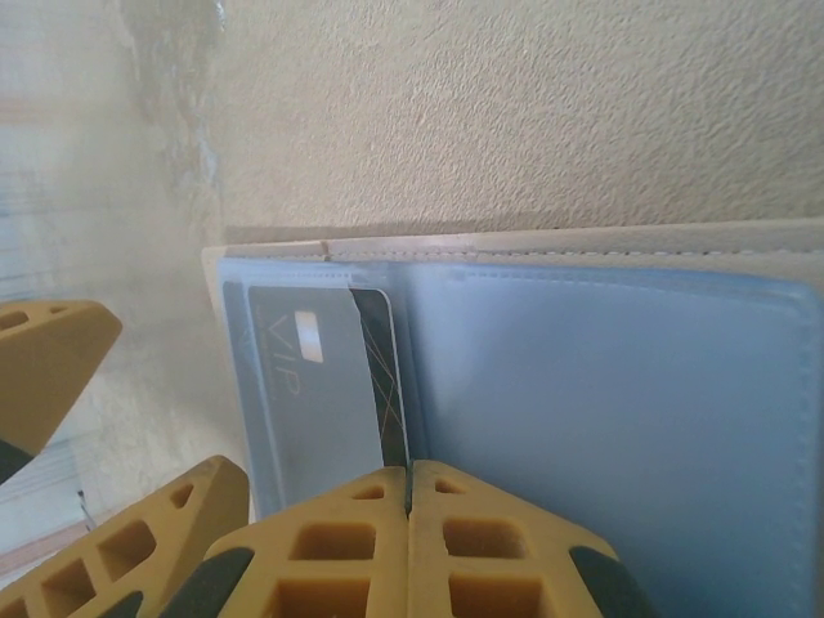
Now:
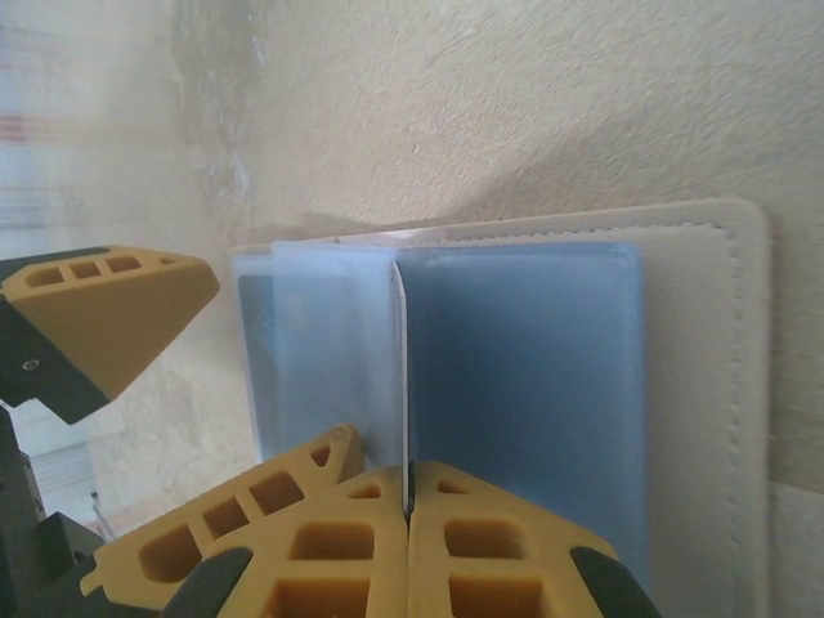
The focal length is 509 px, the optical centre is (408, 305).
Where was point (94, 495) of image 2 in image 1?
[81, 493]
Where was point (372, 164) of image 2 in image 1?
[365, 140]
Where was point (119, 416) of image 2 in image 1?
[97, 417]
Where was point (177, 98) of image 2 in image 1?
[130, 67]
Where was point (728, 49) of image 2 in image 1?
out of view
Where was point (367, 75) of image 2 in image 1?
[355, 23]
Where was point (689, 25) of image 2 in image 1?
out of view
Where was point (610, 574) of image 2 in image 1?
on the gripper
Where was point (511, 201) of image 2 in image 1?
[558, 188]
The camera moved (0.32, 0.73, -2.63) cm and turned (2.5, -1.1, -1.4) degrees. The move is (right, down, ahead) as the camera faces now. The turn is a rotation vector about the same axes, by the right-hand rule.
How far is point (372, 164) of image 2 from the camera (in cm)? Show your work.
In image 1: (365, 140)
Lens distortion: small
Without the rotation = (365, 140) rotated by (-2.5, 1.1, 1.4) degrees = (379, 164)
Disparity in x = 379 - 372 = 7 px, too small to triangulate
Depth ≈ 12.9 cm
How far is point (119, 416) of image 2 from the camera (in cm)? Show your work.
In image 1: (97, 417)
Lens distortion: small
Without the rotation = (97, 417) rotated by (-2.5, 1.1, 1.4) degrees = (104, 432)
Disparity in y = 432 - 416 = 16 px
Pixels from centre = 432 - 305 = 127 px
Depth = (focal length × move down - pixels from centre × move ahead) / disparity = (509 × 0.73 - 127 × (-2.63)) / 16 = (371.57 - (-334.01)) / 16 = 705.58 / 16 = 44.1 cm
